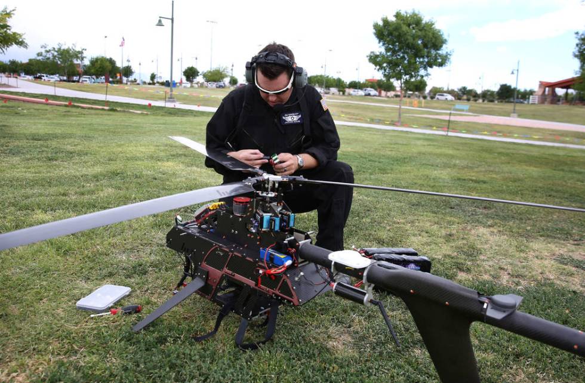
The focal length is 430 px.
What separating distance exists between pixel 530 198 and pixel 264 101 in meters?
6.60

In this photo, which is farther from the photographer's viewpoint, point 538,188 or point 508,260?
point 538,188

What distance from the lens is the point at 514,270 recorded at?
4480 mm

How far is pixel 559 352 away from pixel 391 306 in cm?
118

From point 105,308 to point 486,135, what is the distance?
25358 mm

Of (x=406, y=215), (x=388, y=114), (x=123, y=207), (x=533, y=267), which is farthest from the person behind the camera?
(x=388, y=114)

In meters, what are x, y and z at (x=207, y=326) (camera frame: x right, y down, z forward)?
(-0.61, 0.97, 3.07)

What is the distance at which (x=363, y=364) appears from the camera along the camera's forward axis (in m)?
2.74

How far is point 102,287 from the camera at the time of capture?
344cm

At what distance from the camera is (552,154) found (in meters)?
16.6

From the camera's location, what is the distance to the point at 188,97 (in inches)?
1500

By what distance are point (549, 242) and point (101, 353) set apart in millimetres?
5330

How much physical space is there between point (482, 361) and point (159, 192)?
15.8 feet

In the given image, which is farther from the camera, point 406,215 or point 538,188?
point 538,188

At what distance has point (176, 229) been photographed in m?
3.30

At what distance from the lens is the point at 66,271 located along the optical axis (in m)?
3.71

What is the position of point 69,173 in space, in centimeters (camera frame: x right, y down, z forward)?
(-369, -30, 707)

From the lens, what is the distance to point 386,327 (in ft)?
10.4

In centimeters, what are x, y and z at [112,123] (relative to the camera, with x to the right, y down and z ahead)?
(-626, -238, 1484)

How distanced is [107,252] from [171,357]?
6.23ft

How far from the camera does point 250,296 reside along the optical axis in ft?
9.60

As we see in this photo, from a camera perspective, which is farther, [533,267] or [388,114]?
[388,114]

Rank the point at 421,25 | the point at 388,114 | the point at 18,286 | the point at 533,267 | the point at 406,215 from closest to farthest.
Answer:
the point at 18,286 < the point at 533,267 < the point at 406,215 < the point at 421,25 < the point at 388,114
